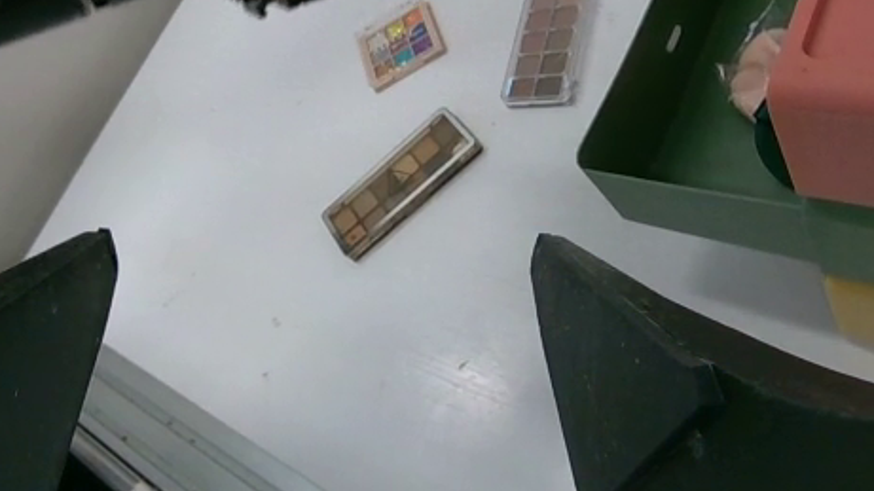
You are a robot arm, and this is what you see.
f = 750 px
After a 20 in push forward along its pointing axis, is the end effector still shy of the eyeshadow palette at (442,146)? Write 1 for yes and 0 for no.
0
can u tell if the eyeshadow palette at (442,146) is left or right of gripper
right
